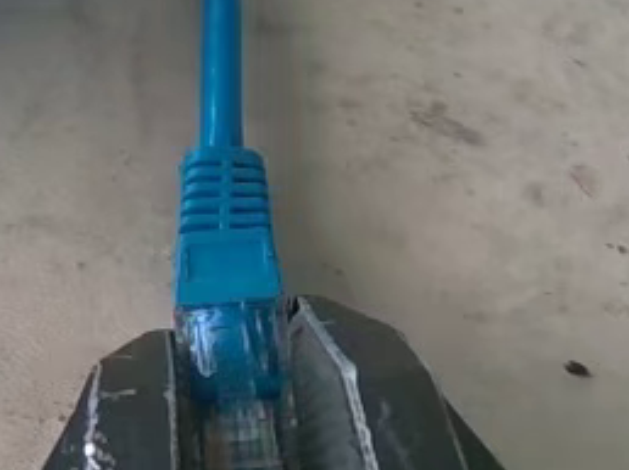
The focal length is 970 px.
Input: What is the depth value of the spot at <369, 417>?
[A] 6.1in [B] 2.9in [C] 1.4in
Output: B
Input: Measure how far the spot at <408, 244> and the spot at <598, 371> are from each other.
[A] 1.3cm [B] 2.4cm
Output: B
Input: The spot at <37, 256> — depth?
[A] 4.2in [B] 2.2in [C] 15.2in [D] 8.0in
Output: A
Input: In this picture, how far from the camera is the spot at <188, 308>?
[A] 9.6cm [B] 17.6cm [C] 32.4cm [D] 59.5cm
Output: A
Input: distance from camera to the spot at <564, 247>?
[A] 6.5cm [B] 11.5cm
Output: B
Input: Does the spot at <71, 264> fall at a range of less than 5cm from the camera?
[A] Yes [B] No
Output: B
